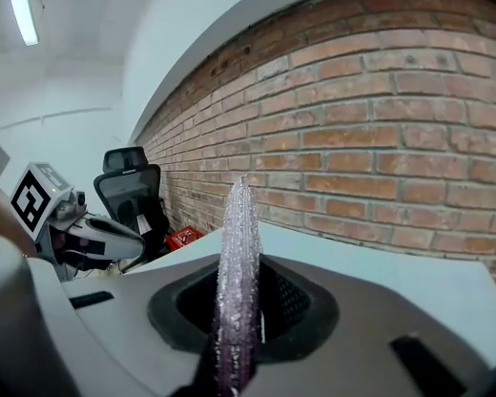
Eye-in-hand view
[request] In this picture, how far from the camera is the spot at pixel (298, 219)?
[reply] 43.1 centimetres
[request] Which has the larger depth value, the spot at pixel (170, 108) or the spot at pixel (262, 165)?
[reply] the spot at pixel (170, 108)
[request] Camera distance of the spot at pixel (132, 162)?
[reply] 84.0 centimetres
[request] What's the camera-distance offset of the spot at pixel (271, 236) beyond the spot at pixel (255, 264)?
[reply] 35.4 centimetres
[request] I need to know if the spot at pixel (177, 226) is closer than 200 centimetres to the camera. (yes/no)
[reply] yes
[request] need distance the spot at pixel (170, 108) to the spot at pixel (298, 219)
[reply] 102.3 centimetres
